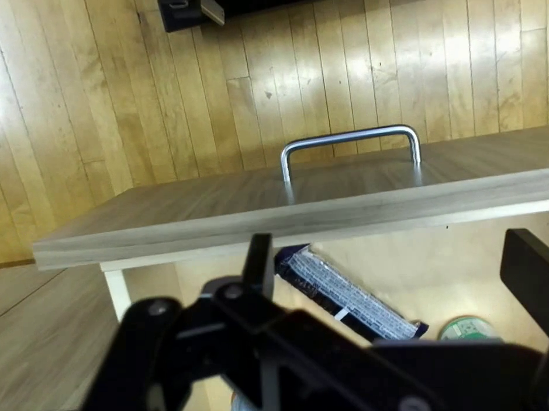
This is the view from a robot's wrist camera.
I'd like the distance from the camera to point (436, 330). Round it.
Answer:
15in
the depth at the metal handle at pixel (352, 135)? Round it.
Answer:
12in
What's the distance between point (131, 108) and point (436, 330)? Round it.
Answer:
37in
Tell me how far into the scene point (196, 101) sits, measured from the camera. Round it.
Answer:
42in
